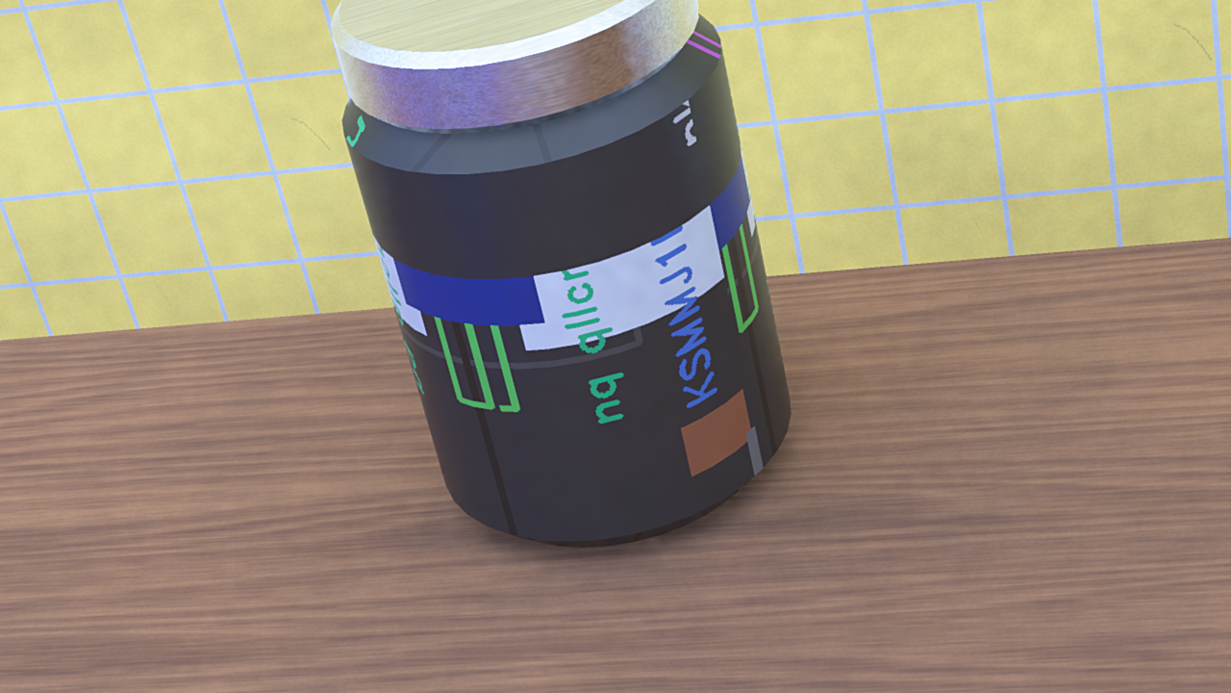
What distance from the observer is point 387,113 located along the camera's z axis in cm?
39.1

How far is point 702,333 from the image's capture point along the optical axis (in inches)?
16.14

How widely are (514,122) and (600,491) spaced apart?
7.3 centimetres

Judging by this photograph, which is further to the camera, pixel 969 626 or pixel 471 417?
pixel 471 417

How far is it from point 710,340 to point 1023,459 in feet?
0.210

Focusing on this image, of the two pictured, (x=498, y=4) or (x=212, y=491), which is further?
(x=212, y=491)

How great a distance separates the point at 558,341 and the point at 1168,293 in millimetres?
136

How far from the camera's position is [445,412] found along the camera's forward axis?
424 millimetres

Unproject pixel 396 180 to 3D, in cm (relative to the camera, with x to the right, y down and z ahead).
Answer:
(-3.7, -2.8, 39.5)

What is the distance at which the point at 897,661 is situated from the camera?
38.7cm

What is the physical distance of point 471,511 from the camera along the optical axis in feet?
1.430

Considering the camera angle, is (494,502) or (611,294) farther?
(494,502)

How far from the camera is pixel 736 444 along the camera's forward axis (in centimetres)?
42.4

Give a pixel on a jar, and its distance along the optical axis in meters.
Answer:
(567, 256), 0.393 meters

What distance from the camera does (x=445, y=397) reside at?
421 mm

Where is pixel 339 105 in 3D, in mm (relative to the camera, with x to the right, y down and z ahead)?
(-77, -67, 656)

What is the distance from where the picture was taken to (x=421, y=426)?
1.573 ft

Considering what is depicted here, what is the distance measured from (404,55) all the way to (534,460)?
3.07 inches
